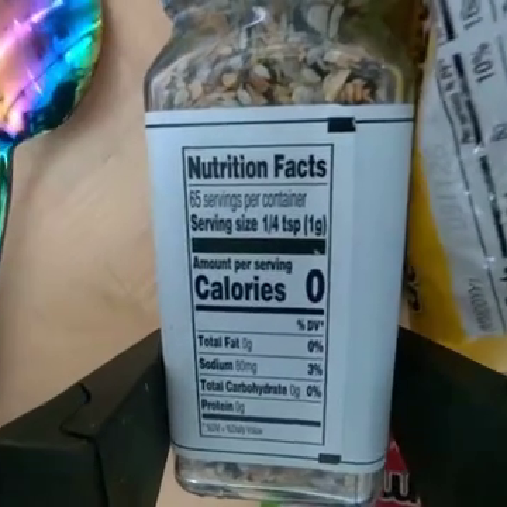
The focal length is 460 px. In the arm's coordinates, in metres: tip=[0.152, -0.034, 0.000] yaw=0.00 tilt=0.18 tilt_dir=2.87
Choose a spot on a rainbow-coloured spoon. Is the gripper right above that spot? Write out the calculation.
Rainbow-coloured spoon: at (35, 71)
Where the gripper would land: (272, 337)
Gap right in the picture ≈ -0.059 m
Gap up in the picture ≈ 0.062 m
Picture right, in the arm's axes = (cos(yaw), sin(yaw)) = (cos(0.00), sin(0.00)) = (1.000, 0.000)
Picture up, in the arm's axes = (-sin(yaw), cos(yaw)) = (0.000, 1.000)
Move = gap right × picture right + gap up × picture up = -0.059 × (1.000, 0.000) + 0.062 × (0.000, 1.000) = (-0.059, 0.062) m
Goal = tip + move = (0.152, -0.034) + (-0.059, 0.062) = (0.093, 0.028) m
Distance to move = √((-0.059)² + 0.062²) = 0.086 m
Lined up (within 0.02 m)? 0.086 ≥ 0.02, so no
